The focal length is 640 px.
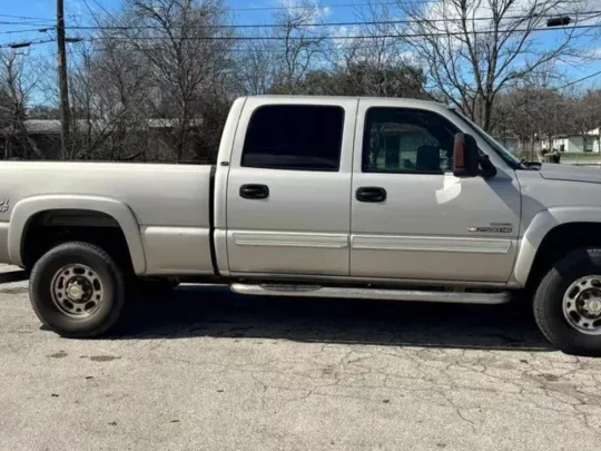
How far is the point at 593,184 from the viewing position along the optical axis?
4807 mm

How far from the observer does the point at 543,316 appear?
497 cm

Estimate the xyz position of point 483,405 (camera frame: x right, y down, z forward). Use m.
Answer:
(1.16, 1.15, 4.07)

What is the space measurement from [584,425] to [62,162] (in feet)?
14.5

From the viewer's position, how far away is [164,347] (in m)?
5.25

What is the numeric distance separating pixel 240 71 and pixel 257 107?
28.2m

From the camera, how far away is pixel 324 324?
5.90m

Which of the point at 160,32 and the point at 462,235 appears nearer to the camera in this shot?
the point at 462,235

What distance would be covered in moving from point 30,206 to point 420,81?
19.8 meters

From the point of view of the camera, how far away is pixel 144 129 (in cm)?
2920

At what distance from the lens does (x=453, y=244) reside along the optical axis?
4.93m

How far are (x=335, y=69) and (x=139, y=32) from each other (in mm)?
9498

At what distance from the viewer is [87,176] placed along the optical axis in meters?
5.27

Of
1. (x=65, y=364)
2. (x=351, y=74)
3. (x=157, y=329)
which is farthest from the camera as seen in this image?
(x=351, y=74)

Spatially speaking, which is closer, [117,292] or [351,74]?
[117,292]

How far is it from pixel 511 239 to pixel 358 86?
79.2 feet

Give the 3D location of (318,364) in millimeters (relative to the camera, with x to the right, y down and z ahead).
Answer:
(139, 1048, 4837)

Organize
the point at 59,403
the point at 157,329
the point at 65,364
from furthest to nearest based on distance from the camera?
the point at 157,329 → the point at 65,364 → the point at 59,403

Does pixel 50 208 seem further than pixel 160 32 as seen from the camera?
No

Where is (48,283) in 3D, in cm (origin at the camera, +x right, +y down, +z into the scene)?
(-211, 48, 541)

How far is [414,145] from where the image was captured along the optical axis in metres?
5.10

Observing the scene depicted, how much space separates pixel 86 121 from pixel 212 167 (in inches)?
967

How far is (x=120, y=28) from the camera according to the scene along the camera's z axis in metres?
29.0
